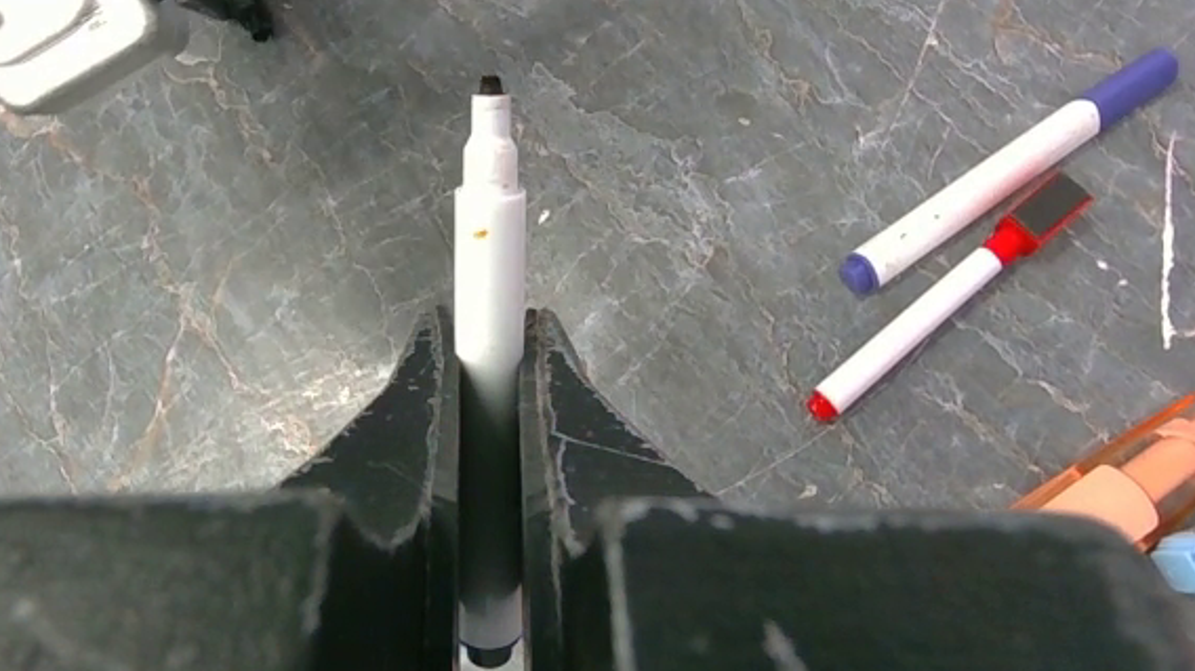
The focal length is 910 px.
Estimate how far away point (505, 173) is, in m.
0.112
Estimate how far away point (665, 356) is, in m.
0.283
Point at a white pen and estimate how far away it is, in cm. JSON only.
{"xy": [489, 196], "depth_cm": 11.2}
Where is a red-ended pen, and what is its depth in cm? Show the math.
Position in the image: (1034, 221)
Opposite edges: (813, 416), (1074, 184)
Apparent size = sqrt((1074 - 813)^2 + (416 - 184)^2) = 349 px
True size ≈ 10.4 cm
Distance = focal length * true size / apparent size = 910 * 10.4 / 349 = 27.1 cm
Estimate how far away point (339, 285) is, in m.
0.313
